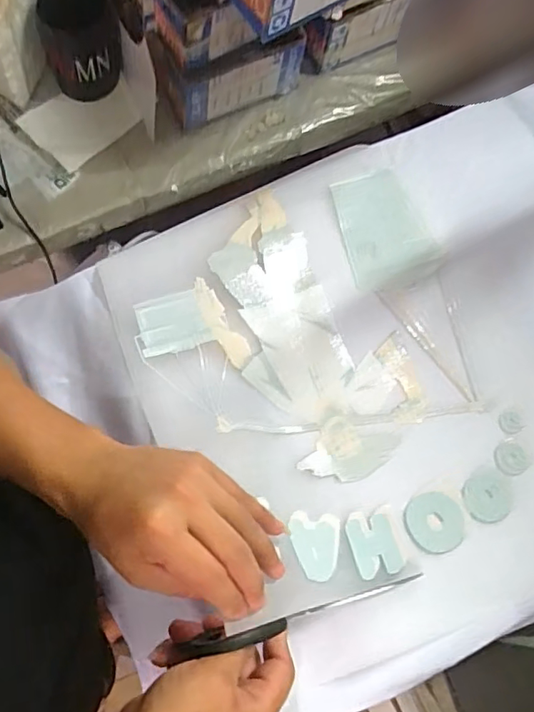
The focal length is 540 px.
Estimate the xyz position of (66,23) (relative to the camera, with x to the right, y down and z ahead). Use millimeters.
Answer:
(-232, -379, 614)

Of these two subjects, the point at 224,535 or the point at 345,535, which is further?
the point at 345,535

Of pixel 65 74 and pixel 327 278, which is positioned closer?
pixel 327 278

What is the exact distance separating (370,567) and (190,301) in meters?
0.250

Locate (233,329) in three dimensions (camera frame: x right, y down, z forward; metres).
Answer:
(-0.031, -0.021, 0.460)

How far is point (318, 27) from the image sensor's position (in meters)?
0.660

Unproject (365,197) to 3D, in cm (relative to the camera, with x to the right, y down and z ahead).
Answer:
(8.5, -14.2, 51.9)

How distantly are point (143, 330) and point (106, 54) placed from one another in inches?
15.32

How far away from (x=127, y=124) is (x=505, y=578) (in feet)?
1.988

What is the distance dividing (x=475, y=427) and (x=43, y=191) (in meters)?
0.531

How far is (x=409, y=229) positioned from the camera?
0.518 meters

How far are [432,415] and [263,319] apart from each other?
0.160m

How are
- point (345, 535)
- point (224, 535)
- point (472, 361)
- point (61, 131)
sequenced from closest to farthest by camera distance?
point (224, 535) < point (345, 535) < point (472, 361) < point (61, 131)

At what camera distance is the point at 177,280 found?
17.95 inches

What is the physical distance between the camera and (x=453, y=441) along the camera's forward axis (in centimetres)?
46.4

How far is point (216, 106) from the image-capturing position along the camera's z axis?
66.4 centimetres

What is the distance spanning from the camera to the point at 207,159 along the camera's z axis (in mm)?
673

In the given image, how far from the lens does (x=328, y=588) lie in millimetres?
383

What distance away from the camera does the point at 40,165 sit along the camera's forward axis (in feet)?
2.092

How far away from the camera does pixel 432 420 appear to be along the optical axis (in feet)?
1.532

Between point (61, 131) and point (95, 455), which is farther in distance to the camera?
point (61, 131)

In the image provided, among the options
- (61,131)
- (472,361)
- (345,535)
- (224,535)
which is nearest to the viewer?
(224,535)

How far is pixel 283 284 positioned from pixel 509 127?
0.880 ft
